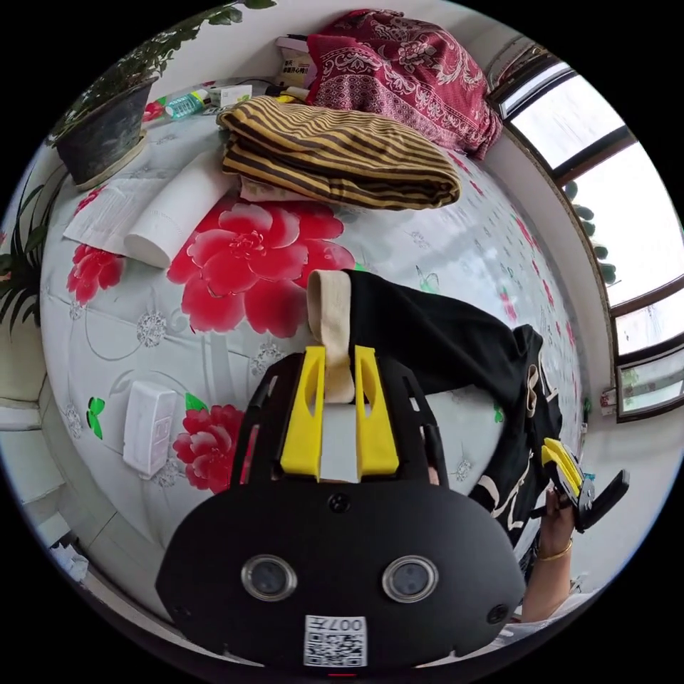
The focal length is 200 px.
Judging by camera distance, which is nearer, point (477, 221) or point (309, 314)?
point (309, 314)

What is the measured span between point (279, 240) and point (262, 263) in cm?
3.5

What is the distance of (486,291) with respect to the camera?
1.095 ft

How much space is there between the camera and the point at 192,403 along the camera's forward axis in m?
0.13

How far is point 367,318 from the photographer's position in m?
0.19

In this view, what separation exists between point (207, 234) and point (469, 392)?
386 millimetres

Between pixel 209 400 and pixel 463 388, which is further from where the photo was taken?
pixel 463 388

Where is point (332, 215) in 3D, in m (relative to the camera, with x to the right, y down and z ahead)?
(-0.017, -0.167, 0.219)

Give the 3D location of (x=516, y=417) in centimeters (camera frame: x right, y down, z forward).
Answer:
(31.1, 12.5, 27.0)

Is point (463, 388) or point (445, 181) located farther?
point (463, 388)

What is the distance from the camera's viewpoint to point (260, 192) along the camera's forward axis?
0.560ft

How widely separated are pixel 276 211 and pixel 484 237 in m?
0.52

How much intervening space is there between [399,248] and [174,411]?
1.034ft

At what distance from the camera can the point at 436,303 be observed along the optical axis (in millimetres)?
240

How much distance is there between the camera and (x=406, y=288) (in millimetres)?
234

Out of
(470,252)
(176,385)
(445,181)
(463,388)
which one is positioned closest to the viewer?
(176,385)

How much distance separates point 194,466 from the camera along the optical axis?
120 mm

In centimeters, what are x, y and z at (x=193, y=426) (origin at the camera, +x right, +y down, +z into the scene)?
(-12.5, 6.4, 12.8)

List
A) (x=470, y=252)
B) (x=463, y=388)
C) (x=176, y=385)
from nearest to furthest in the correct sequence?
(x=176, y=385) < (x=463, y=388) < (x=470, y=252)

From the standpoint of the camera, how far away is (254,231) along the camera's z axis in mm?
179

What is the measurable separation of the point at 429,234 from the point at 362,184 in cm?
15.7

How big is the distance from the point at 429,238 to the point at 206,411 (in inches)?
15.01

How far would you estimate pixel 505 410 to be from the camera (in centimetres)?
29.1
